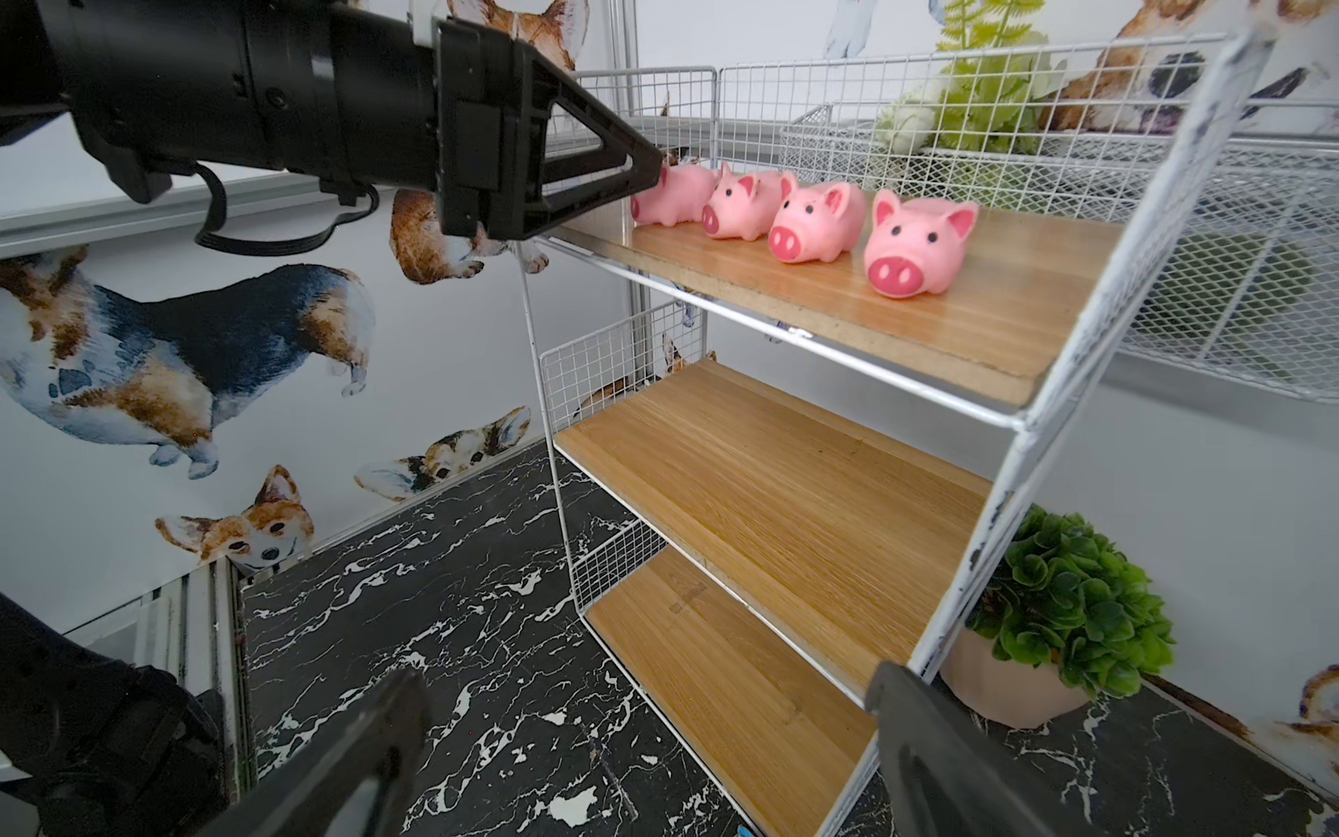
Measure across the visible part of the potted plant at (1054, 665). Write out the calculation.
Actual span ≈ 17.2 cm
Endpoints: (1020, 727), (1119, 551)
Span in pixels = √((1119 - 1020)² + (727 - 551)²) = 202 px
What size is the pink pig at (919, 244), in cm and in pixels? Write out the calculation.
Actual span ≈ 3.3 cm
Endpoints: (912, 295), (926, 198)
Span in pixels = √((926 - 912)² + (295 - 198)²) = 98 px
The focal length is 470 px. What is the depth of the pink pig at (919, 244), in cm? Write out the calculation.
Depth = focal length × actual span / span in pixels = 470 × 3.3 / 98 = 15.8 cm
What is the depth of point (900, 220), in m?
0.163
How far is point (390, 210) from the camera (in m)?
0.605
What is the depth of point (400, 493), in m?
0.774
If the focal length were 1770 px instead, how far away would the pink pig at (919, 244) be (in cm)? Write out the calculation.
Depth = focal length × actual span / span in pixels = 1770 × 3.3 / 98 = 59.6 cm
